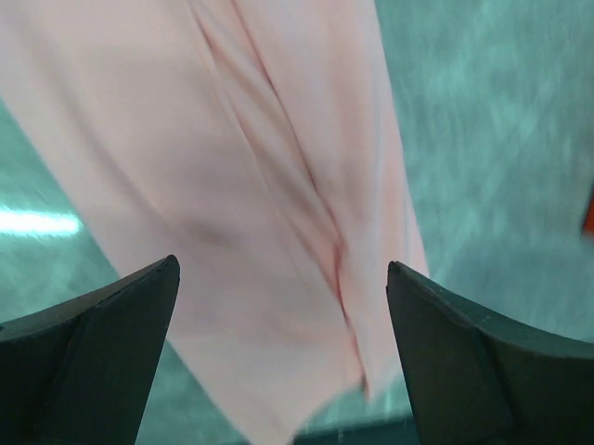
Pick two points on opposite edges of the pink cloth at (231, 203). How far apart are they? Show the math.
Physical span ≈ 22.9 cm
Opposite edges: (92, 231), (404, 169)
Span in pixels = sqrt((404 - 92)^2 + (231 - 169)^2) = 318 px
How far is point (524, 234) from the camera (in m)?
0.380
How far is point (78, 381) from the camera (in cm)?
8.2
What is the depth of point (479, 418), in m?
0.074
